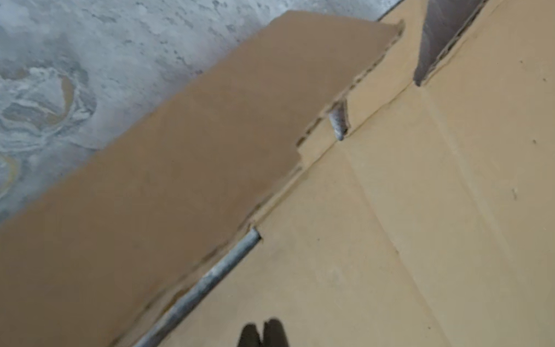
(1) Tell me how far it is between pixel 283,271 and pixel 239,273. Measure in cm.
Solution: ~1.7 cm
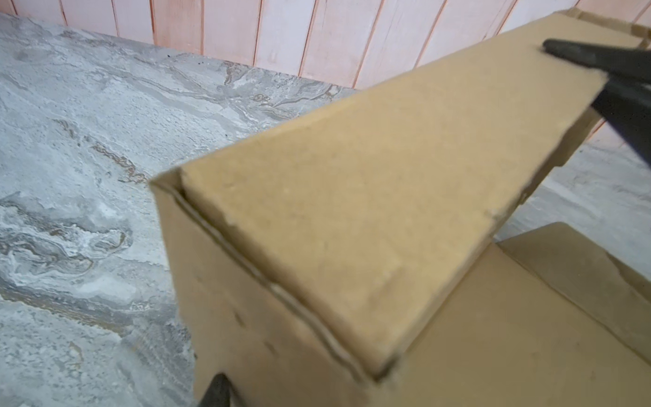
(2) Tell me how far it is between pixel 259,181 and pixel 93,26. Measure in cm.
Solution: ~48.4 cm
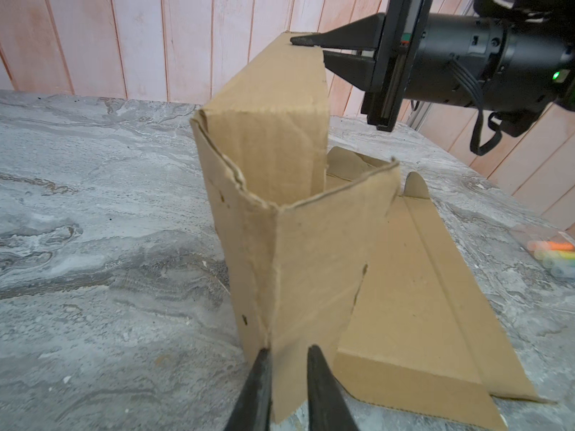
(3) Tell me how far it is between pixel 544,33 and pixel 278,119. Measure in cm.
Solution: ~21.7 cm
